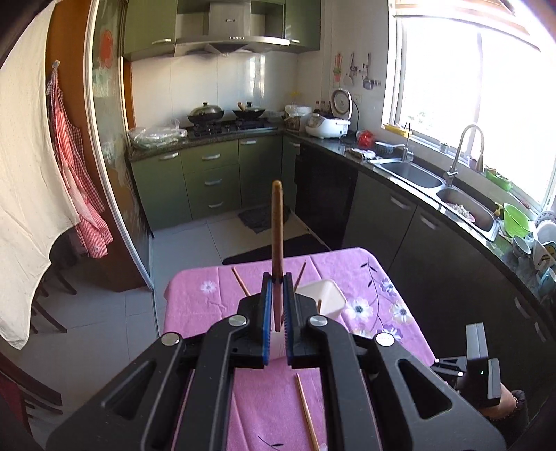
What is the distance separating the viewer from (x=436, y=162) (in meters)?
1.08

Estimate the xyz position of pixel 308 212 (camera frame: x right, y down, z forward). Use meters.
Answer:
(0.260, -0.120, 1.702)

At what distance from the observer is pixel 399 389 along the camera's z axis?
3.9 centimetres

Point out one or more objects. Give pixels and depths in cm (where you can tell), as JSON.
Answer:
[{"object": "brown wooden utensil handle", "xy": [277, 226]}, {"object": "pink flowered tablecloth", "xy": [365, 274], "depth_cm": 55.1}]

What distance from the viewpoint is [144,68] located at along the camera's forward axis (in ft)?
4.08

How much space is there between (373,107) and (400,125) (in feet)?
0.85

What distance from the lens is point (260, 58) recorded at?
1.67 meters

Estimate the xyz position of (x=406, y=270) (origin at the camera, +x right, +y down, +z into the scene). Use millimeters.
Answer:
(674, 223, 944)

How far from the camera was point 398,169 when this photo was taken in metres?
1.16

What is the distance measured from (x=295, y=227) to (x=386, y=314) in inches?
57.13

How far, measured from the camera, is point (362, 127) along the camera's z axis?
154.6 cm

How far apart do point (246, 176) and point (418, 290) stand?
61.15 inches

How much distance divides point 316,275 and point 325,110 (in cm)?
174.6

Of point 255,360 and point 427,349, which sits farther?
point 427,349

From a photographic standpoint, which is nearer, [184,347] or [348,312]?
[184,347]

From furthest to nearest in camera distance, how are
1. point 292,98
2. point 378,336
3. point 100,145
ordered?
point 292,98, point 100,145, point 378,336

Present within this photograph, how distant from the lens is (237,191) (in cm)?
186.4

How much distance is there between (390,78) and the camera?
117.1cm
